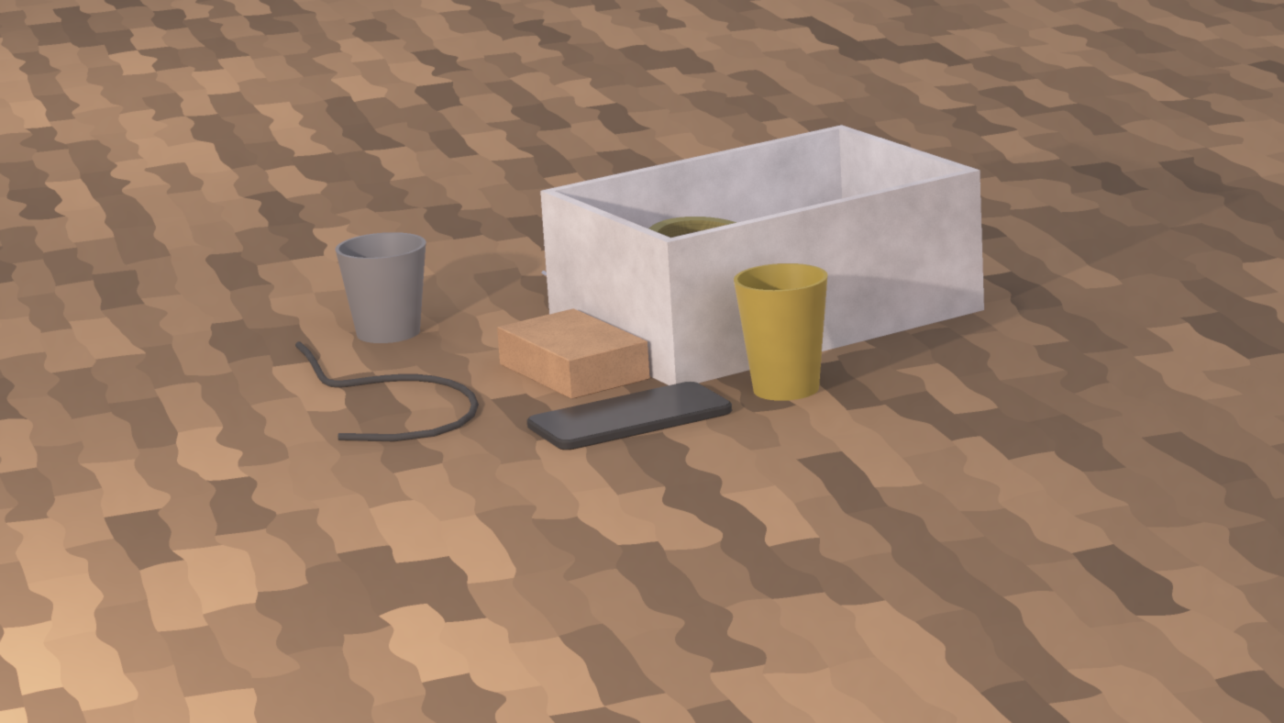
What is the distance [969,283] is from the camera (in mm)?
2789

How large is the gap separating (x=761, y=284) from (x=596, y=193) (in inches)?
8.78

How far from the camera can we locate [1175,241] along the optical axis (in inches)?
116.31

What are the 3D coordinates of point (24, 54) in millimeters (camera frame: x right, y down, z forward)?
(-718, -357, 3938)

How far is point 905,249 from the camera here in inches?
108.13

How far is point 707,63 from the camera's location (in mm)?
3688

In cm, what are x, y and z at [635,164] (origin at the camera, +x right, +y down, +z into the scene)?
(-0.7, -19.2, 330.8)

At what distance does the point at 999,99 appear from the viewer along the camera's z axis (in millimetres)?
3462

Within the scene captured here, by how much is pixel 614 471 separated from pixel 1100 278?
0.574m

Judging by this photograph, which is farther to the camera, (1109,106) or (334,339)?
(1109,106)

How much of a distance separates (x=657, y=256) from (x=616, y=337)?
0.278ft

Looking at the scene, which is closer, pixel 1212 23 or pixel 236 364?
pixel 236 364

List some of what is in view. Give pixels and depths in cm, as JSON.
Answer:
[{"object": "box", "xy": [573, 353], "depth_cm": 265.7}, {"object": "phone", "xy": [628, 415], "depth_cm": 258.5}]

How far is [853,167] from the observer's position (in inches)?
114.71

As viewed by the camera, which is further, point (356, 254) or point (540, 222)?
point (540, 222)

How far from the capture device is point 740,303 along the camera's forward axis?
8.555 feet

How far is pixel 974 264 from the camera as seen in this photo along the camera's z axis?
9.145 feet

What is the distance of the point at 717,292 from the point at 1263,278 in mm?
495
